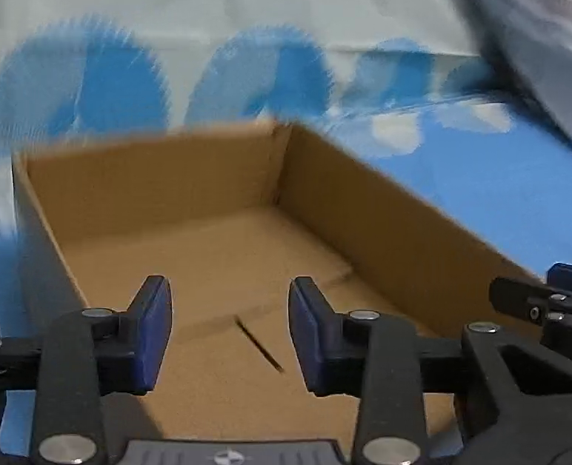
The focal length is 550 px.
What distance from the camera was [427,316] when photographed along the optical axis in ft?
1.542

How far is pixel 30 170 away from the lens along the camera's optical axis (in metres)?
0.412

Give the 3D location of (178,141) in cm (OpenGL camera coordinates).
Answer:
(-9.7, 8.2, -48.8)

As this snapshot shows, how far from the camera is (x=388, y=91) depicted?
3.314ft

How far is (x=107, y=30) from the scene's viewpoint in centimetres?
64.2

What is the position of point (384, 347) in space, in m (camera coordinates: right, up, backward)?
(0.017, -0.020, -0.095)

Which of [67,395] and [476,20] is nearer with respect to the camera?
[67,395]

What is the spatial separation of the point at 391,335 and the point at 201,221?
1.547 ft

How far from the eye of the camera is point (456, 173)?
0.819m

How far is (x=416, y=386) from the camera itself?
8.1 cm

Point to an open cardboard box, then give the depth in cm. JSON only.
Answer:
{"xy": [144, 147], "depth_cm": 47.0}

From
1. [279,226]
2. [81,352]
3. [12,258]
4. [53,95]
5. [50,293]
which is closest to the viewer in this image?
[81,352]

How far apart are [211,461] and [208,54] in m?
0.749

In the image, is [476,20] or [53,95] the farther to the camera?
[476,20]

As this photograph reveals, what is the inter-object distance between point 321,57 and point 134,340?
83.4 cm

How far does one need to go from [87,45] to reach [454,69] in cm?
78.4

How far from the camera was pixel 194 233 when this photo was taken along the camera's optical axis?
0.545 metres

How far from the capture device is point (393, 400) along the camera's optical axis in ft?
0.253
